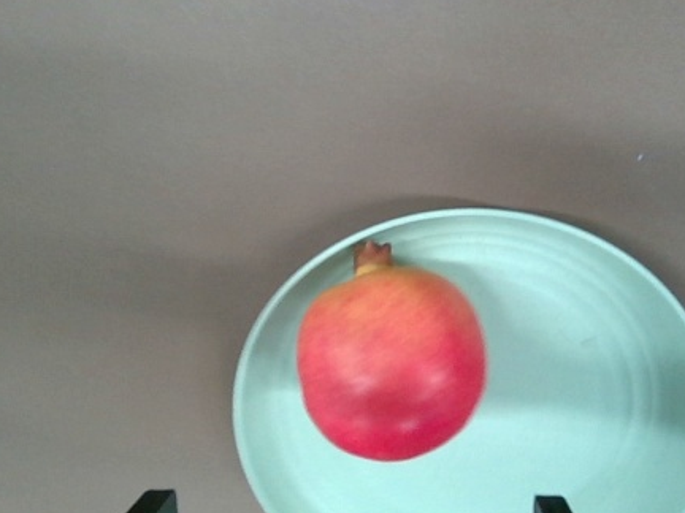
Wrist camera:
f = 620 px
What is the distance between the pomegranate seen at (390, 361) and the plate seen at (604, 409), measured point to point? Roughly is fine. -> around 5 inches
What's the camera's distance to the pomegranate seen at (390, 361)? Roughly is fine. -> around 9 inches
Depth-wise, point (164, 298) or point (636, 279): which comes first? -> point (636, 279)
